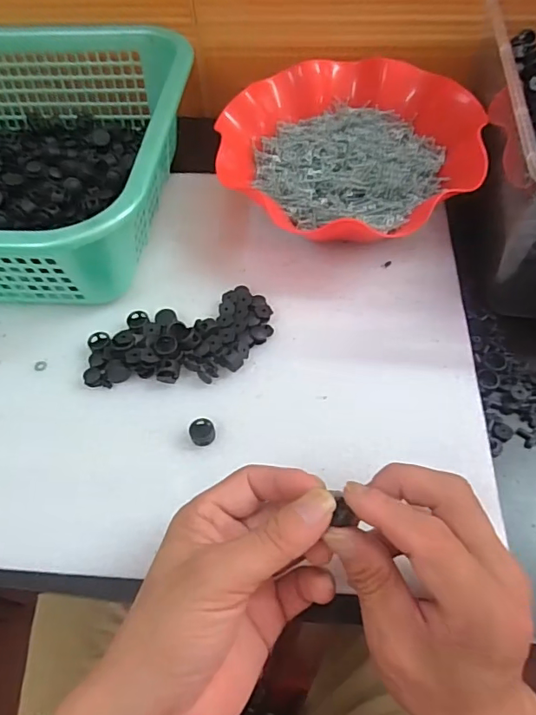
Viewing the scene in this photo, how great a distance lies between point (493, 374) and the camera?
36.6 centimetres

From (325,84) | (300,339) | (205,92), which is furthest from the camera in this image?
(205,92)

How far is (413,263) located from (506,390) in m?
0.13

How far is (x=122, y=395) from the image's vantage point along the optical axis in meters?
0.37

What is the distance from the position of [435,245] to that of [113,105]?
362 mm

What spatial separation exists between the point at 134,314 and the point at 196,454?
0.424ft

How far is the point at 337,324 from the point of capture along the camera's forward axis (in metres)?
0.40

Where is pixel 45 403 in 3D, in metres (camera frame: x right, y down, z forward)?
(-0.164, 0.034, 0.368)

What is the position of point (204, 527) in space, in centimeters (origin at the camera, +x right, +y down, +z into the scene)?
(-3.2, 8.5, 25.0)

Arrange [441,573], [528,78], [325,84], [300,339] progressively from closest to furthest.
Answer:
[441,573], [300,339], [528,78], [325,84]

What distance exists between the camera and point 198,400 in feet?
1.19

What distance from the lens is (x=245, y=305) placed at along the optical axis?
1.301 ft

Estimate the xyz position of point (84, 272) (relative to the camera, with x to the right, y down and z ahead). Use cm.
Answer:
(-13.6, -6.3, 37.0)

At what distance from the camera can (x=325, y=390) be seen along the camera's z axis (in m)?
0.36

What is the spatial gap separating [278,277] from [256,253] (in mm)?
35

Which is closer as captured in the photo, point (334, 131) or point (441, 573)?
point (441, 573)

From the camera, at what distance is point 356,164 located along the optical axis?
1.474ft

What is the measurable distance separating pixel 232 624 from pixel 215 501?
2.39 inches

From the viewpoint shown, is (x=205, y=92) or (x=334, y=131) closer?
(x=334, y=131)

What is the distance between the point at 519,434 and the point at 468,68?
411mm

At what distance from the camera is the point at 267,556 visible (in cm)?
22.0

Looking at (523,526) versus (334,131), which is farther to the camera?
(334,131)

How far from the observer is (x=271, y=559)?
0.723 ft
